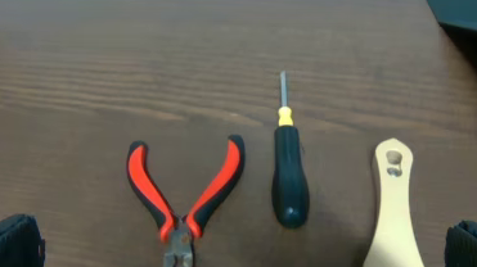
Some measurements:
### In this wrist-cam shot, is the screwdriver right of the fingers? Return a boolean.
True

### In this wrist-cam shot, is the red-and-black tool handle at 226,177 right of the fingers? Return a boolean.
False

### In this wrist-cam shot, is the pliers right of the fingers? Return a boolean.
False

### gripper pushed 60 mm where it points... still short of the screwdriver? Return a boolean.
True

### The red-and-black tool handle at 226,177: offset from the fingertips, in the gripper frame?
12 mm left, then 103 mm down, then 159 mm forward

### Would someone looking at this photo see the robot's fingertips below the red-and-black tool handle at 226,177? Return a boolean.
True

